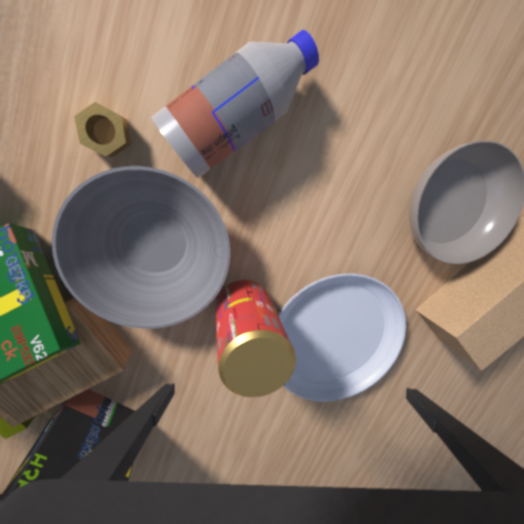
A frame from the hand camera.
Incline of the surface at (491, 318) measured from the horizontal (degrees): 0
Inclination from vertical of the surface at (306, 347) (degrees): 90
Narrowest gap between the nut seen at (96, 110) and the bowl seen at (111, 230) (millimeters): 27
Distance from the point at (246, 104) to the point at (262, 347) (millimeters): 197
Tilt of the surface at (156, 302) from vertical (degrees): 46
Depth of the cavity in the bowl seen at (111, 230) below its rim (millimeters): 42
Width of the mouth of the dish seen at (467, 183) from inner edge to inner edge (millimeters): 135
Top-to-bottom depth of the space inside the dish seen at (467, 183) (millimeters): 32
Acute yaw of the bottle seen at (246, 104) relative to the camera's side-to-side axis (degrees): 35
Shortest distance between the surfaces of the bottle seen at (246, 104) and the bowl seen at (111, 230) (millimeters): 8
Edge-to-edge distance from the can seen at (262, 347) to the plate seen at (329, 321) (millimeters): 6
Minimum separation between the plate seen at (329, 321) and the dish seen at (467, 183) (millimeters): 59
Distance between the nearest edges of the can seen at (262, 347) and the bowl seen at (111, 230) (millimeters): 13
